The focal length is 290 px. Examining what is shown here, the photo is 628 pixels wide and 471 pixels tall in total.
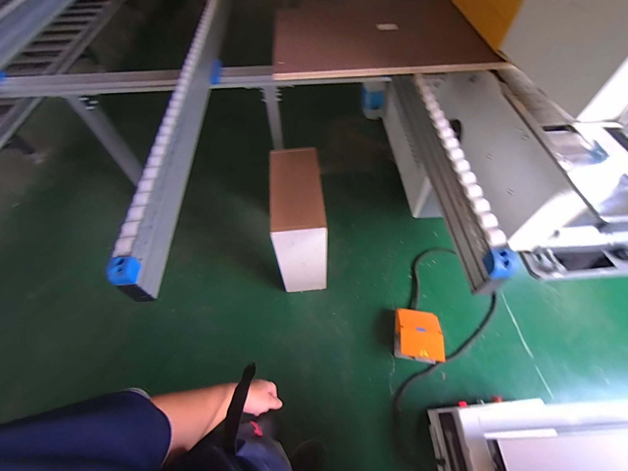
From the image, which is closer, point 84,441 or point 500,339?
point 84,441

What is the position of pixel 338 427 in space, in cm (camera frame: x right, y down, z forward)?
(9.7, 75.3, 113.4)

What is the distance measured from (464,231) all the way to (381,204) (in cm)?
115.8

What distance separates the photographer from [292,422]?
115.0 cm

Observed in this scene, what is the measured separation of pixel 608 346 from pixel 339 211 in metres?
1.380

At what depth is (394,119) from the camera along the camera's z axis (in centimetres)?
179.6

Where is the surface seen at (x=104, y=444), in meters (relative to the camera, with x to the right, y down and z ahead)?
(-0.177, 0.177, 0.245)

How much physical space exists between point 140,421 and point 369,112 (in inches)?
76.09

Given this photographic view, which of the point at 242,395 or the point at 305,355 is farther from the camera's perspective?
the point at 305,355

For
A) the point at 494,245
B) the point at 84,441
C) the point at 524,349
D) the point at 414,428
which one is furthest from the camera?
the point at 524,349

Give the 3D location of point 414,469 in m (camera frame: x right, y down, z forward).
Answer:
(0.369, 0.860, 1.064)

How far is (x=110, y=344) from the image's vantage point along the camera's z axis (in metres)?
1.500

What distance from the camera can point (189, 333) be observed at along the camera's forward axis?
1.343 m

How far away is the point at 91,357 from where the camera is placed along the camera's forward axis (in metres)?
1.460

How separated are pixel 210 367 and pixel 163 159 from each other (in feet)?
3.113

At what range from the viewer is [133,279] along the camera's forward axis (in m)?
0.551

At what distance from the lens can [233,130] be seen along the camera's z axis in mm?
1533

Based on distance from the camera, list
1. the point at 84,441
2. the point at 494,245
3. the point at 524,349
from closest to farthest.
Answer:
1. the point at 84,441
2. the point at 494,245
3. the point at 524,349

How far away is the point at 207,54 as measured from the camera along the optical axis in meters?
1.057

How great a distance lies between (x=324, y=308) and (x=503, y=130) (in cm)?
99.7

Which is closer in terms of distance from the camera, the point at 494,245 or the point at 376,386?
the point at 494,245

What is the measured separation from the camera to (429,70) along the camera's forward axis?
2.813ft

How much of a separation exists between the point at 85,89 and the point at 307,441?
1.722 metres
